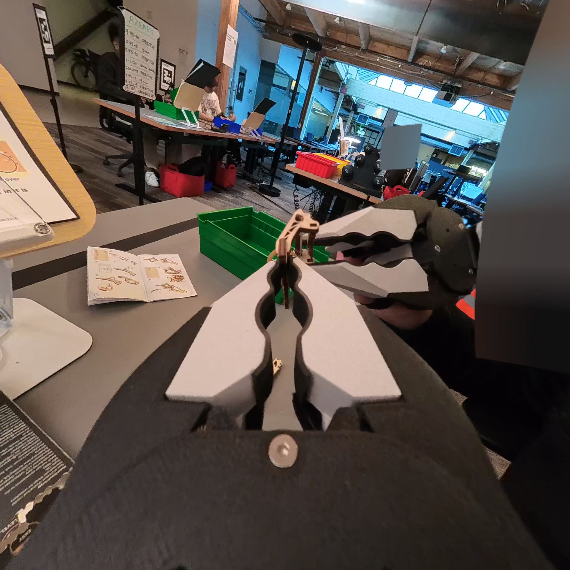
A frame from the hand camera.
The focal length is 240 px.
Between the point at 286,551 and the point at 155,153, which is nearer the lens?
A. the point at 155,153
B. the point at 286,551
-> B. the point at 286,551
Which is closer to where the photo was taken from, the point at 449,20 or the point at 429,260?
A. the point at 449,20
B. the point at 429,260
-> B. the point at 429,260
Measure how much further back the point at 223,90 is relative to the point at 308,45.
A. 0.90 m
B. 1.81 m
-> A. 0.90 m
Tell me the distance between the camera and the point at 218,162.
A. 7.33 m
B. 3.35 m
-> B. 3.35 m
